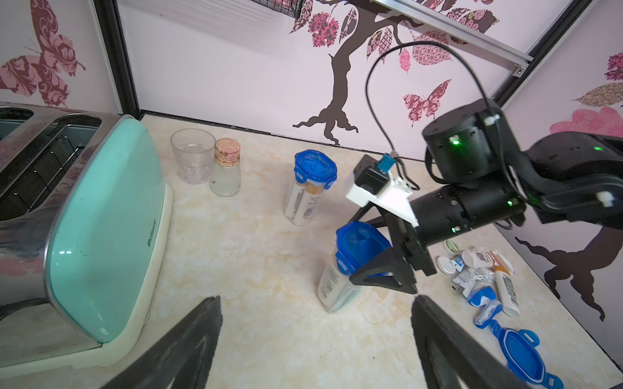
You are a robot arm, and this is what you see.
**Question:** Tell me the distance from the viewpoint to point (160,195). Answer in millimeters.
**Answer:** 371 millimeters

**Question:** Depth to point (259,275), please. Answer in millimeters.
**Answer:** 391 millimeters

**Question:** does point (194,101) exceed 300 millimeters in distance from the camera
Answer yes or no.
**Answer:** yes

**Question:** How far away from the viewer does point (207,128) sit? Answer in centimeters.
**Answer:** 63.2 centimeters

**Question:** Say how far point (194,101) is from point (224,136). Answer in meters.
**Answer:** 0.135 meters

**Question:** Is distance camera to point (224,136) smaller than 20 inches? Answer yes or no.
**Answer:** no

